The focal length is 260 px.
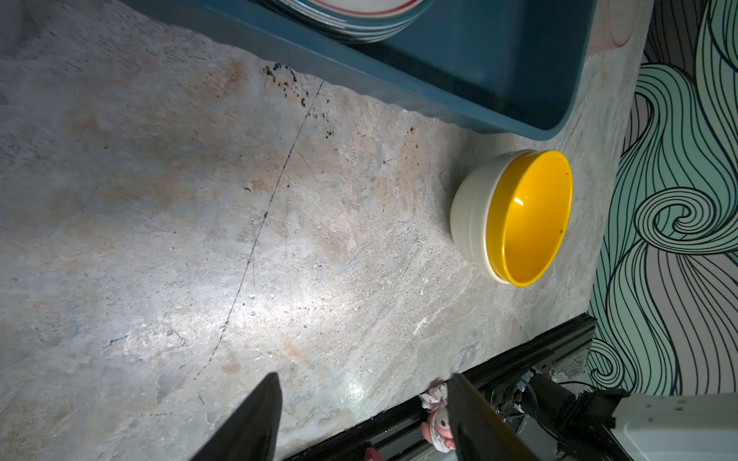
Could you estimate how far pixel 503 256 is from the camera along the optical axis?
0.206 metres

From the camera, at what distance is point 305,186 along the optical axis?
190 millimetres

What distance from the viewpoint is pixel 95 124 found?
0.426 feet

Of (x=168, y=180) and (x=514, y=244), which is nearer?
(x=168, y=180)

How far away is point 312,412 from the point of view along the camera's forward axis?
23.0 cm

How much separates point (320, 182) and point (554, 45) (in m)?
0.247

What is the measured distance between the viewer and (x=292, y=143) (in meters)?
0.181

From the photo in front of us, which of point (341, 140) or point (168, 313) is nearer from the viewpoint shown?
point (168, 313)

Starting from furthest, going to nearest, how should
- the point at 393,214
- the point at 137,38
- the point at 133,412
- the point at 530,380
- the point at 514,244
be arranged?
the point at 530,380
the point at 514,244
the point at 393,214
the point at 133,412
the point at 137,38

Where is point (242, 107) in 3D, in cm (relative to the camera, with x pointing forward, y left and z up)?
(16.2, 7.5, 7.6)

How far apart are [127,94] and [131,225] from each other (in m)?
0.064

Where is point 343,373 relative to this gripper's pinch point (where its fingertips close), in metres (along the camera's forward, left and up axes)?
(0.146, 0.018, -0.067)

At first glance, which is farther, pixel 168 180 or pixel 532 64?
pixel 532 64

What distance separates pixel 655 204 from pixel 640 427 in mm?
459

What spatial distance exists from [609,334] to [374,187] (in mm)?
694

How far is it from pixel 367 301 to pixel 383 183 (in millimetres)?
102

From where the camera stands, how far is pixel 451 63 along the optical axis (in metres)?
0.237

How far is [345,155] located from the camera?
20.3 cm

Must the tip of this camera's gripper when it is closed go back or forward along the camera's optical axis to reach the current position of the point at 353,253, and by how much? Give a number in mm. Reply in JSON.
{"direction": "forward", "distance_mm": 128}

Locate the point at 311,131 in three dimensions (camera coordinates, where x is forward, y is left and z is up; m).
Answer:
(0.186, 0.038, 0.071)

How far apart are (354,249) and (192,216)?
11.8cm

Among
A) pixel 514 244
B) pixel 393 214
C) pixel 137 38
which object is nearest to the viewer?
pixel 137 38

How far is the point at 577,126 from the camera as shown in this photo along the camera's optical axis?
38.8 cm

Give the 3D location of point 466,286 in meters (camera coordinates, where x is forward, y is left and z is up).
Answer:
(0.315, -0.126, -0.056)

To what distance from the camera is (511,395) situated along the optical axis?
1.305 feet

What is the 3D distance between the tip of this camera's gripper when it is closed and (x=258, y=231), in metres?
0.124

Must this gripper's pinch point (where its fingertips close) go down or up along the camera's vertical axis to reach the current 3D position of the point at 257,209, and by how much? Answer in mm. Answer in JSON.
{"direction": "up", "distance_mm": 68}
